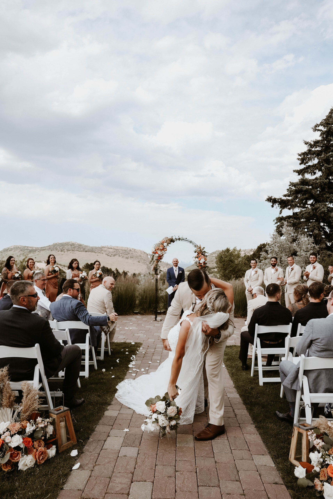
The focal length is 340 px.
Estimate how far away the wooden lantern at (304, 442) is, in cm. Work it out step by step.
Opposite edges: (303, 423), (297, 466)
Real span ≈ 36.4 cm
Apparent span = √((303 - 297)² + (466 - 423)²) = 43 px
Depth = focal length × real span / apparent span = 340 × 36.4 / 43 = 287.8 cm
